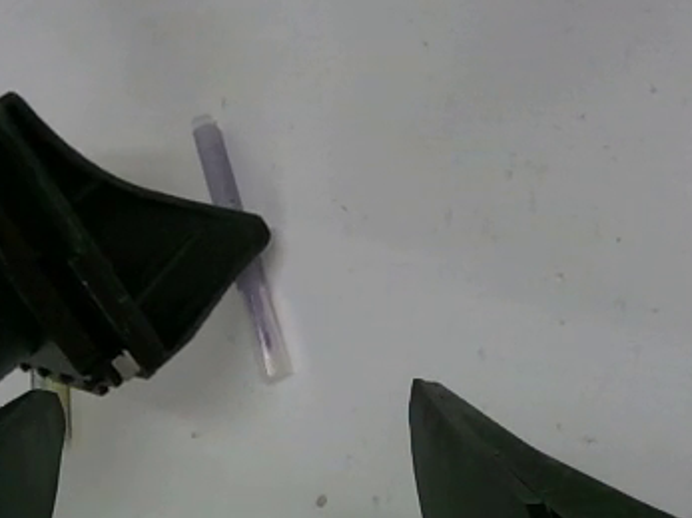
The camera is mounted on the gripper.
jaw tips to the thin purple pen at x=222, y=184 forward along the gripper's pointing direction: 174 mm
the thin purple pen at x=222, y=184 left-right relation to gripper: left
